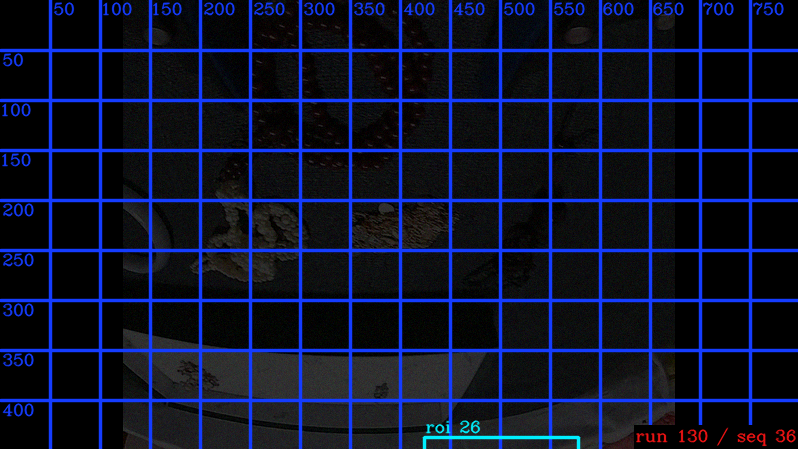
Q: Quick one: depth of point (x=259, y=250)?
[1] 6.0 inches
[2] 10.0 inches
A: 1
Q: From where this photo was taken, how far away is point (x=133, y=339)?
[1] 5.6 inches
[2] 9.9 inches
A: 2
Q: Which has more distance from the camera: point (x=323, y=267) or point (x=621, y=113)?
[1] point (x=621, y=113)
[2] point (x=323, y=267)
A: 2
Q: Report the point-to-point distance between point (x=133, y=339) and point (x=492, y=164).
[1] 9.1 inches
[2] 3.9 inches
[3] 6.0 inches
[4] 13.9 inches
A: 4
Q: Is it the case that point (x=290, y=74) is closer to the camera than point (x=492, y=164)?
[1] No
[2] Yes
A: 2
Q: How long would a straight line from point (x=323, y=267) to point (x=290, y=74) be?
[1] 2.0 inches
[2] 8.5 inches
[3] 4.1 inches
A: 3
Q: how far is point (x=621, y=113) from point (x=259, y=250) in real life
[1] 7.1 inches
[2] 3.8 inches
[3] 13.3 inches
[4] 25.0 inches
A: 1
